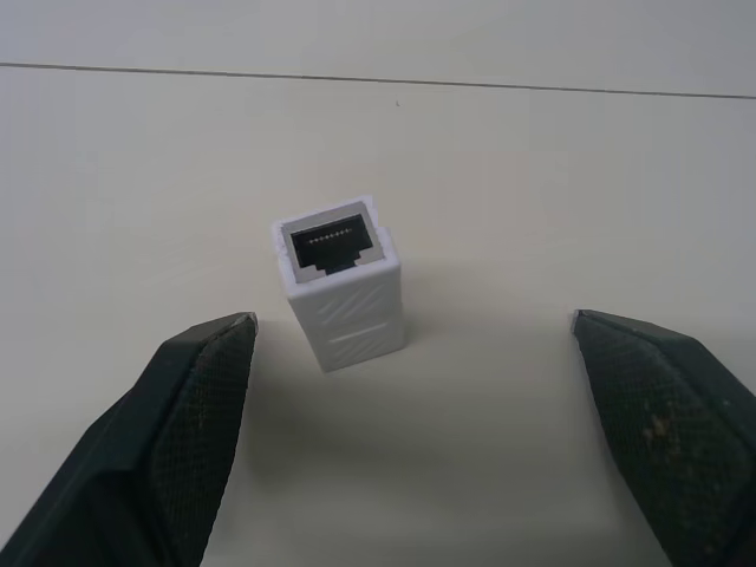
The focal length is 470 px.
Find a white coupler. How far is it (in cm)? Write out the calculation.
Pixel: (340, 285)
Endpoints: (288, 302), (399, 267)
Span in pixels = √((399 − 288)² + (302 − 267)²) = 116 px
Physical span ≈ 2.0 cm
Distance = focal length × physical span / span in pixels = 470 × 2.0 / 116 = 8.1 cm
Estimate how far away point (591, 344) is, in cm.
9.0
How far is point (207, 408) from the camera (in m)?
0.072
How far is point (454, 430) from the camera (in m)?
0.095
